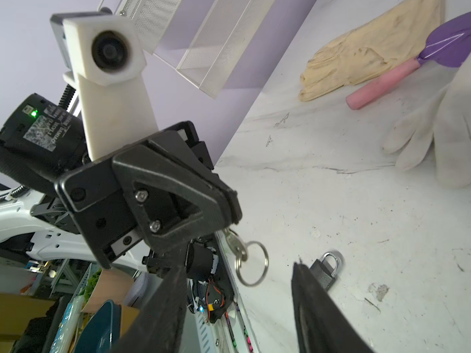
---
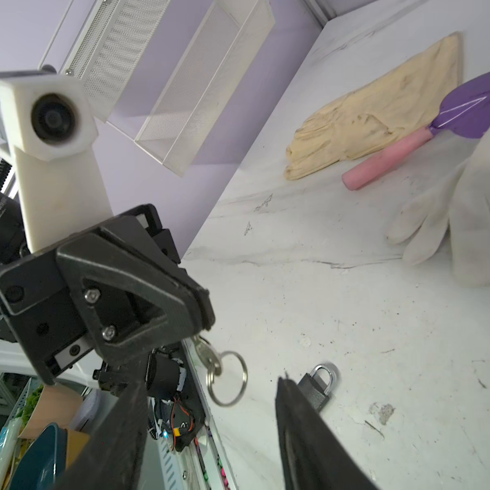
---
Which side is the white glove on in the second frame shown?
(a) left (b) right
(b) right
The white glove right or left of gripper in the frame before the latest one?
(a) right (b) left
(a) right
